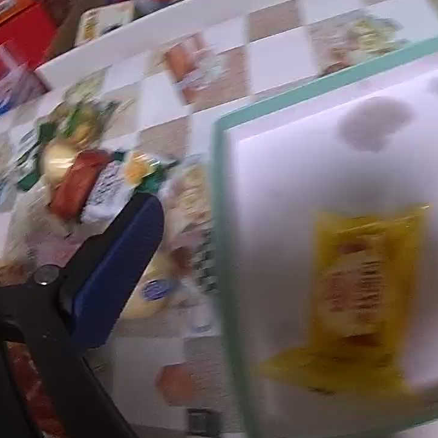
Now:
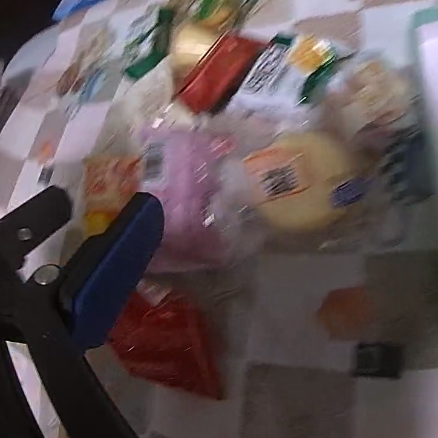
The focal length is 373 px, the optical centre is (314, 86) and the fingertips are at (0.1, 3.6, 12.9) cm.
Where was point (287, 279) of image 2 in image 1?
[133, 356]
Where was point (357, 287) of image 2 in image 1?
[181, 364]
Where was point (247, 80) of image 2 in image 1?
[92, 193]
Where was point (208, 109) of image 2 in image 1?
[73, 218]
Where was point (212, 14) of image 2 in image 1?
[74, 131]
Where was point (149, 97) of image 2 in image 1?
[33, 208]
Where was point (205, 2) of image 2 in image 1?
[71, 119]
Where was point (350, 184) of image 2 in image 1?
[158, 281]
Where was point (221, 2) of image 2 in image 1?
[82, 118]
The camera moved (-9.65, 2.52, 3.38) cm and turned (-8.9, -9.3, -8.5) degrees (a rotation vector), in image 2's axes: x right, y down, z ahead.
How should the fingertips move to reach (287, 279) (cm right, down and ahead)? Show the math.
Same point in image 1: (133, 356)
Lens distortion: too large to triangulate
Depth ≈ 18.7 cm
Right of the camera ≈ -1.5 cm
Down from the camera ≈ 10.7 cm
Offset = (right, down, depth) − fingertips = (-1.5, 10.7, 18.7) − (0.1, 3.6, 12.9) = (-1.6, 7.1, 5.8) cm
Between the fingers? no
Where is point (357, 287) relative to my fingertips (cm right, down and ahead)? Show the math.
Same point in image 1: (181, 364)
Lens distortion: too large to triangulate
Depth ≈ 17.5 cm
Right of the camera ≈ 2.3 cm
Down from the camera ≈ 10.6 cm
Offset = (right, down, depth) − fingertips = (2.3, 10.6, 17.5) − (0.1, 3.6, 12.9) = (2.2, 7.0, 4.6) cm
Between the fingers? no
